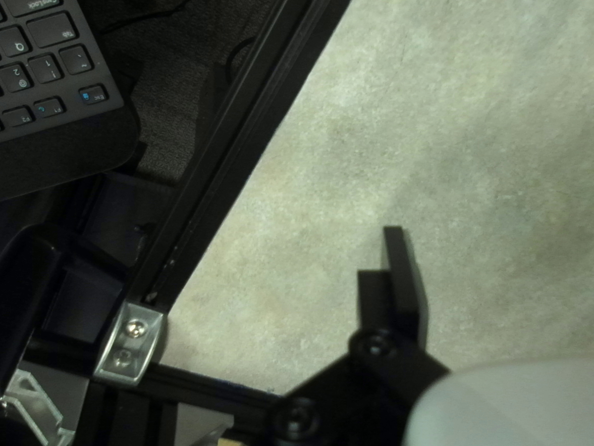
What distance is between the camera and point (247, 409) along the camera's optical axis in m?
0.267

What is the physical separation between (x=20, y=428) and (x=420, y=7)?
0.252 meters

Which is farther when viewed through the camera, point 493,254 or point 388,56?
point 493,254

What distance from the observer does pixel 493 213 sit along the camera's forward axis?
24.0 centimetres

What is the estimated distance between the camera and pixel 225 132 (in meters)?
0.207

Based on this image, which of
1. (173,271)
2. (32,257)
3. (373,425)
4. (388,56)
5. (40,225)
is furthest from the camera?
(40,225)

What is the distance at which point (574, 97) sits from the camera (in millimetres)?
213

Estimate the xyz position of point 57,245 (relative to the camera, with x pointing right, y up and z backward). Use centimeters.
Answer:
(-15.4, -1.5, -36.1)

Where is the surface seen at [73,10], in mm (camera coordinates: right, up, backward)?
(-128, 122, -323)

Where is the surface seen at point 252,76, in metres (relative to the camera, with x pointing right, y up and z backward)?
(-0.016, 0.053, -0.197)

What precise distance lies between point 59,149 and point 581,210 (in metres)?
0.322

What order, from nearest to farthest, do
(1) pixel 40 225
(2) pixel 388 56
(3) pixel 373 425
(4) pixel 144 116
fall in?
1. (3) pixel 373 425
2. (2) pixel 388 56
3. (1) pixel 40 225
4. (4) pixel 144 116

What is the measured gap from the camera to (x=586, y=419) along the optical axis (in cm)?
6.8

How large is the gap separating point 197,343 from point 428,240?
11.9 cm

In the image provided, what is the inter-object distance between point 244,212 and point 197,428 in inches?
4.00

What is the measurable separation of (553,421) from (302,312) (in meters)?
0.191

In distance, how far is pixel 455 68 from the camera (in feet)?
0.660

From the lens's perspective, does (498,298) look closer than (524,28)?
No

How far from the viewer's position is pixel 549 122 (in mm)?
218

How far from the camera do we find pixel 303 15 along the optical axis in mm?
187

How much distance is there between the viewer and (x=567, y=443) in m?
0.066

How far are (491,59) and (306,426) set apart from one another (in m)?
0.162

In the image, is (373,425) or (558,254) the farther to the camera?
(558,254)
